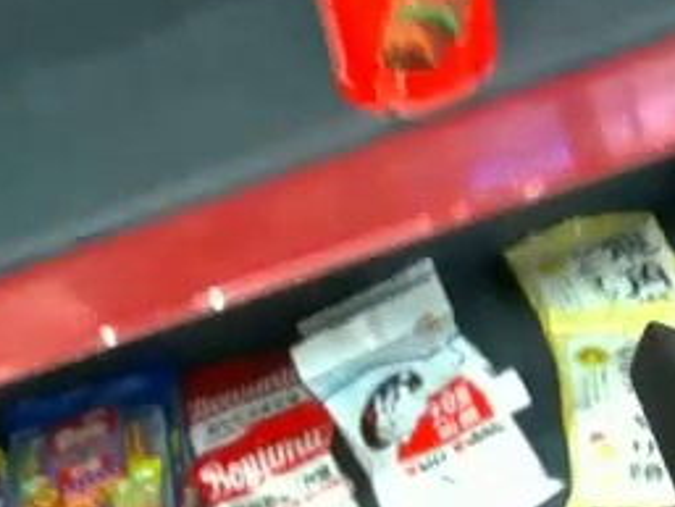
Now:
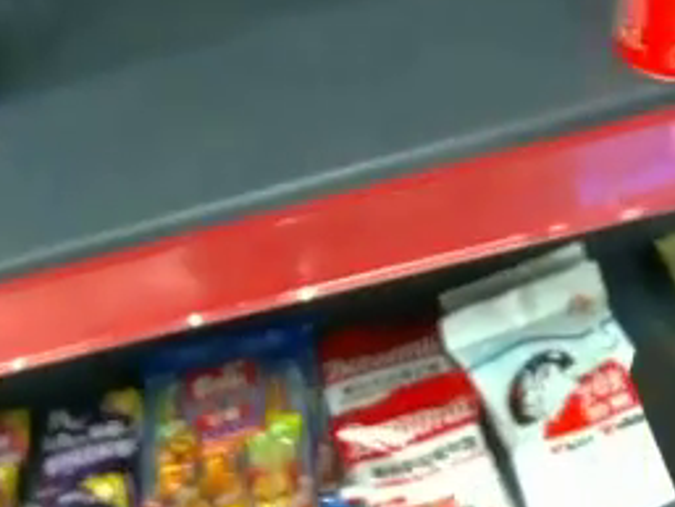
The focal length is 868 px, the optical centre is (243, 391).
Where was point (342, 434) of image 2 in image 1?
[203, 475]
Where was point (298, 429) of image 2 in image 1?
[159, 474]
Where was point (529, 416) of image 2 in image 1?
[382, 440]
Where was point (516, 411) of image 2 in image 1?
[369, 436]
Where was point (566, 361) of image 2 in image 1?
[415, 381]
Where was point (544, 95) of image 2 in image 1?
[264, 139]
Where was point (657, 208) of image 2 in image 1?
[390, 243]
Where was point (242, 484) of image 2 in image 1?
out of view
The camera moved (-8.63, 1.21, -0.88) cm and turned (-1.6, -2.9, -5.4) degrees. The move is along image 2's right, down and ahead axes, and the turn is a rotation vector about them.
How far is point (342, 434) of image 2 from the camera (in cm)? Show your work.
In image 1: (203, 475)
Lens distortion: small
Corrected for the turn = (203, 475) rotated by (1.6, 2.9, 5.4) degrees = (240, 448)
Shift in x = 240 - 342 = -102 px
Pixels from centre = 240 - 243 = -3 px
Depth = (focal length × move right - pixels from centre × move ahead) / shift = (868 × (-8.63) - (-3) × (-0.88)) / (-102) = (-7490.84 - 2.64) / (-102) = -7493.48 / (-102) = 73.5 cm
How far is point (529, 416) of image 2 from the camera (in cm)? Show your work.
In image 1: (382, 440)
Lens distortion: small
Corrected for the turn = (382, 440) rotated by (1.6, 2.9, 5.4) degrees = (423, 431)
Shift in x = 423 - 529 = -106 px
Pixels from centre = 423 - 243 = 180 px
Depth = (focal length × move right - pixels from centre × move ahead) / shift = (868 × (-8.63) - 180 × (-0.88)) / (-106) = (-7490.84 - (-158.4)) / (-106) = -7332.44 / (-106) = 69.2 cm
